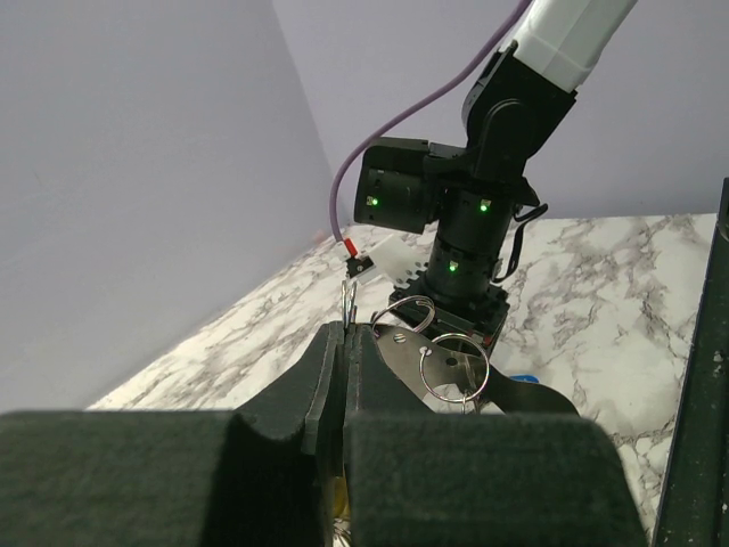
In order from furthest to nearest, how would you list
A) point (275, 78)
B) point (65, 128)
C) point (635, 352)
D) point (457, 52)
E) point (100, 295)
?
point (275, 78) → point (457, 52) → point (100, 295) → point (65, 128) → point (635, 352)

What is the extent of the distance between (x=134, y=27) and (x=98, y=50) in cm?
7.5

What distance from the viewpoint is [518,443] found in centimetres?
3.3

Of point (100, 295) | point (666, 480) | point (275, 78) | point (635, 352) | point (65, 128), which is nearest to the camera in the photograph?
point (666, 480)

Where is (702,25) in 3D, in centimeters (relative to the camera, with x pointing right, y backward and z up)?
(41.0, -54.3, 31.1)

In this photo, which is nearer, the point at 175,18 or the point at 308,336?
the point at 308,336

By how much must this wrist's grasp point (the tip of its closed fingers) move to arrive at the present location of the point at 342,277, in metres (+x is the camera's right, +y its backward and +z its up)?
(-0.040, -0.656, 0.022)

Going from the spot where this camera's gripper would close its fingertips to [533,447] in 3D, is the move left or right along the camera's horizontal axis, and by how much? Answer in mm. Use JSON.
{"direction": "right", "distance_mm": 19}

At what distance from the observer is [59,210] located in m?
0.639

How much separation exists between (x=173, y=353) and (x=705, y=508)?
27.88 inches

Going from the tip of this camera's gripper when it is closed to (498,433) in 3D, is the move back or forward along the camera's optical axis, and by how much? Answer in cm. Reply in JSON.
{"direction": "back", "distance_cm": 11.6}

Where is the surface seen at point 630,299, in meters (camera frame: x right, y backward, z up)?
(0.298, -0.503, -0.023)

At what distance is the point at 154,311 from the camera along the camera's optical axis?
2.467 ft

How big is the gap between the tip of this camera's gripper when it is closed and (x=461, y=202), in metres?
0.216

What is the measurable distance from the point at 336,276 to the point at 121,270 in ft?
1.160

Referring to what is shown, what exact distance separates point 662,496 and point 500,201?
0.772ft

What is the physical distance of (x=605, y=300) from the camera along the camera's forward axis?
517 mm

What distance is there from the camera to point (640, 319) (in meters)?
0.469

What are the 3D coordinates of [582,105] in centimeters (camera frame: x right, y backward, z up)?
(32.2, -66.5, 26.1)

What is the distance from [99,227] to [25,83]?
20.9cm

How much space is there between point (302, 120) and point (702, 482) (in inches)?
35.48

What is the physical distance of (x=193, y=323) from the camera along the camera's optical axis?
2.641ft

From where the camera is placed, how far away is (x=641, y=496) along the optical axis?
0.310 m

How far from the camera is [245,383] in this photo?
594 mm

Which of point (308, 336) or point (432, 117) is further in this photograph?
point (432, 117)

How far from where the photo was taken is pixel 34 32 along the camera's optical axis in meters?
0.603

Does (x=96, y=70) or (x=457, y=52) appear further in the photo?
(x=457, y=52)
